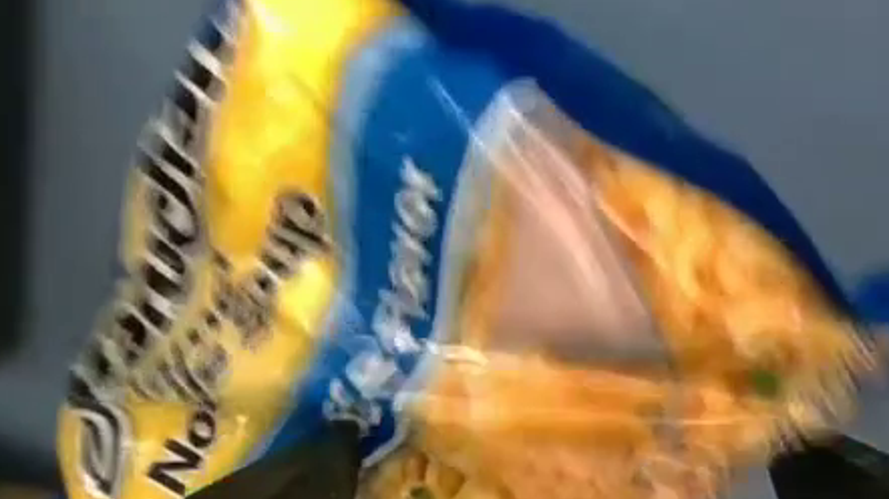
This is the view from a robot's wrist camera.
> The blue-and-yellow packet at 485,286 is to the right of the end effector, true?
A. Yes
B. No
B
